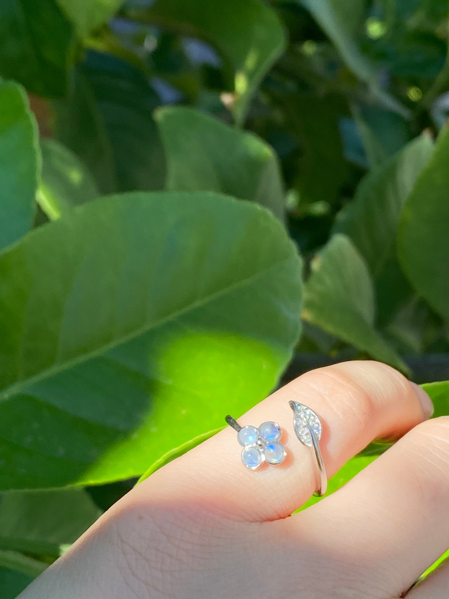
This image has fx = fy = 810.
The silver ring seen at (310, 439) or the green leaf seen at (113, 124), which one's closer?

silver ring

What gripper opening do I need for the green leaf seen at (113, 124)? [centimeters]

4.4

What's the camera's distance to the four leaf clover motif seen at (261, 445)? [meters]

0.125

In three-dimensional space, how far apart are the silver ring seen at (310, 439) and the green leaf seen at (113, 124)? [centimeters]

14.5

